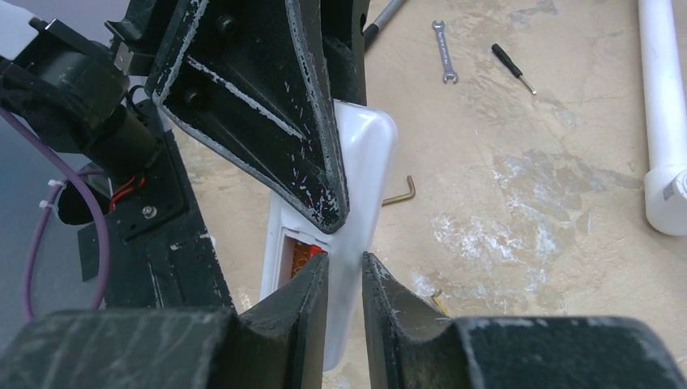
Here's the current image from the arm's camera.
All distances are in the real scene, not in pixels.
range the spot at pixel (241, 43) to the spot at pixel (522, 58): 35.1cm
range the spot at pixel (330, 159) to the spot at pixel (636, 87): 35.6cm
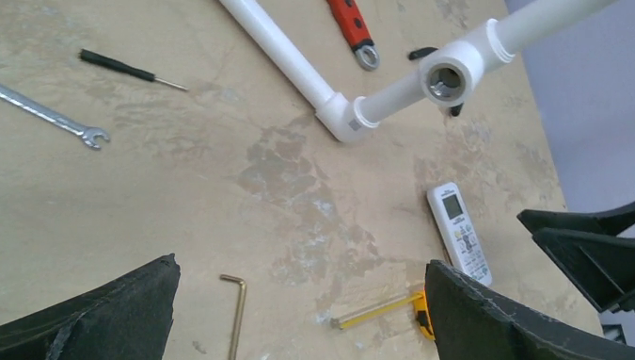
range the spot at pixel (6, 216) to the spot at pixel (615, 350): 30.0cm
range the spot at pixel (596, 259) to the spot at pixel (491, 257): 19.6cm
